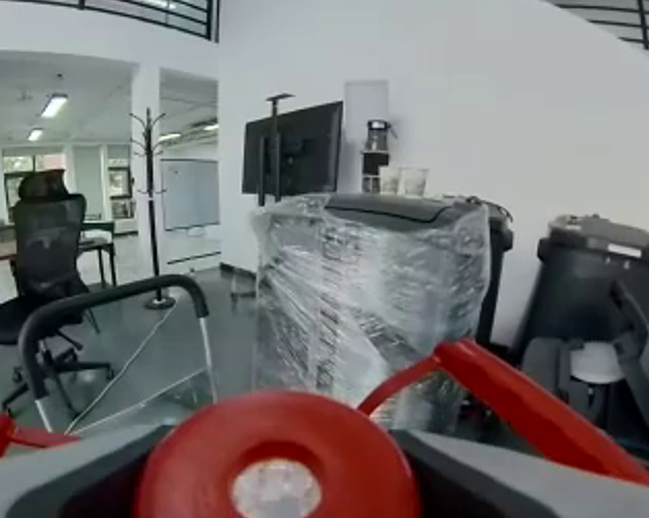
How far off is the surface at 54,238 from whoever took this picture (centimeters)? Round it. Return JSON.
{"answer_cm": 131}
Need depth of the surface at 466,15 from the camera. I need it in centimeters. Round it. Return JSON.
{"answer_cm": 177}
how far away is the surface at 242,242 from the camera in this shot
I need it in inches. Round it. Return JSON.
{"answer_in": 136}
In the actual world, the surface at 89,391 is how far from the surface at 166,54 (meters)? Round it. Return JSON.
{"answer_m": 3.19}
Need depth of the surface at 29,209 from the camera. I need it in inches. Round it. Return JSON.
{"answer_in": 50}
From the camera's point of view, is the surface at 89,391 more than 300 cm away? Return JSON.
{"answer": false}
